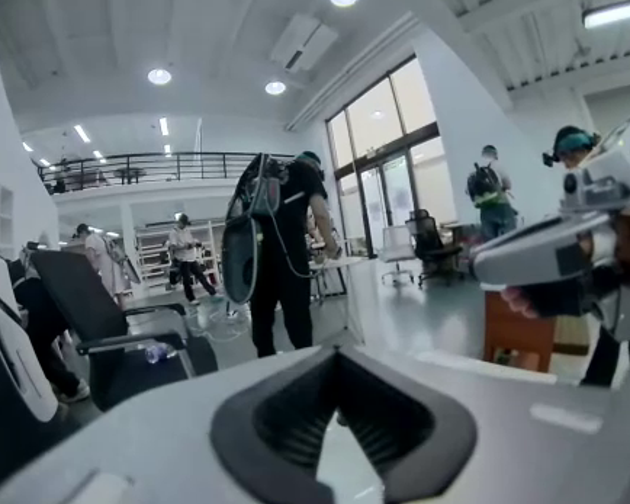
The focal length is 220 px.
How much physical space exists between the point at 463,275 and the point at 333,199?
4.052 metres

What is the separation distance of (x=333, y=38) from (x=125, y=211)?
239.26 inches

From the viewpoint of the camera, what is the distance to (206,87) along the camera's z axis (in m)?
4.695

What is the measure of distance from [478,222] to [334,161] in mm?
4216

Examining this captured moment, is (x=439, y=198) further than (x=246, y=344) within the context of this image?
Yes

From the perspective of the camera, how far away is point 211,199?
5.338 metres

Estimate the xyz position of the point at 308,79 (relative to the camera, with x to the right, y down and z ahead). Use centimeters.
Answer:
(-22.0, -472.5, 501.0)

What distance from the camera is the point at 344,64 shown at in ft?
12.941

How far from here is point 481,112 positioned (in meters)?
2.515

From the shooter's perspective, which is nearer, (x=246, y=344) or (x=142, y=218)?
(x=246, y=344)

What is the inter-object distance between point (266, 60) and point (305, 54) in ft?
3.566

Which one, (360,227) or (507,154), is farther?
(360,227)

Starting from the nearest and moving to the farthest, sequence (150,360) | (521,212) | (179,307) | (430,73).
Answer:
1. (150,360)
2. (179,307)
3. (521,212)
4. (430,73)

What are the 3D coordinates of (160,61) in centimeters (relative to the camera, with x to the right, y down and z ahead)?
(-371.4, -440.6, 350.2)

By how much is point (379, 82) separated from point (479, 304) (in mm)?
5149

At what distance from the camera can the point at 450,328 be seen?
1.584 meters

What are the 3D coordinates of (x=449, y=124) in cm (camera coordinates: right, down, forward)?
(227.1, -216.0, 299.8)

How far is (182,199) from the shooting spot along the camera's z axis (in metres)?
5.047

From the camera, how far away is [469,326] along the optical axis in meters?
1.550

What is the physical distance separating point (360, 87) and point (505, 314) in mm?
5719

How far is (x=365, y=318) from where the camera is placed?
2110 mm

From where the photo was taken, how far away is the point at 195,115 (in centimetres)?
505.4

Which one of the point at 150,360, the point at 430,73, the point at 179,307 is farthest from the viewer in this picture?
the point at 430,73
